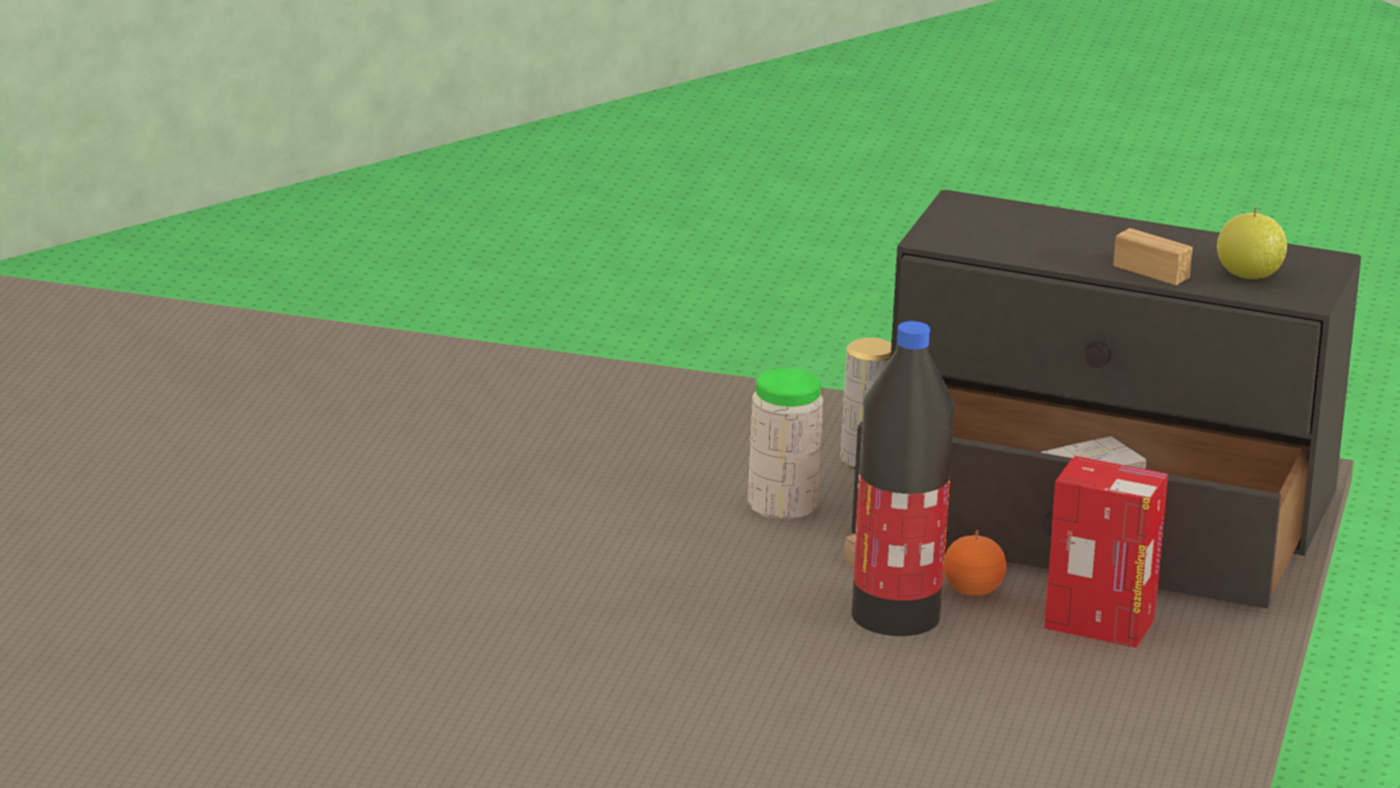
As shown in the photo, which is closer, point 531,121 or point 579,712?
point 579,712

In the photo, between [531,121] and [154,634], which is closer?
[154,634]

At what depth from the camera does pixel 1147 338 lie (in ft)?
14.436

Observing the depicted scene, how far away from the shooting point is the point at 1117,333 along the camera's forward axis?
4.409 metres

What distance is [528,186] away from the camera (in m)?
6.905

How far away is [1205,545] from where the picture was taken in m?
4.319

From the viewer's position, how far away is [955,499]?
4.390 meters

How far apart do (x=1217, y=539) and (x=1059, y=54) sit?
3.328m

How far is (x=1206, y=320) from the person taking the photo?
14.342 feet

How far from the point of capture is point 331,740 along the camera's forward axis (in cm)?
402.5

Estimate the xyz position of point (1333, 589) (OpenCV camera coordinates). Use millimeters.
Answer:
(834, 257, 5718)

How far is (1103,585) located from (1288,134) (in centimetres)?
312.3

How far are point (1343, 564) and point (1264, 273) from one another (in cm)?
146.1

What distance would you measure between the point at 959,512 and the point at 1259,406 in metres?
0.321

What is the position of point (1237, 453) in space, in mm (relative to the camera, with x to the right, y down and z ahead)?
(552, 61, 4461)

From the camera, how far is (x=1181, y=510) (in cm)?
431.3

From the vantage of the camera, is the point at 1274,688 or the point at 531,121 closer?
the point at 1274,688

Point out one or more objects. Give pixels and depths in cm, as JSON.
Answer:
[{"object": "box", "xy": [1105, 551], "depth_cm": 422.4}, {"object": "jar", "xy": [785, 444], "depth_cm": 443.8}]
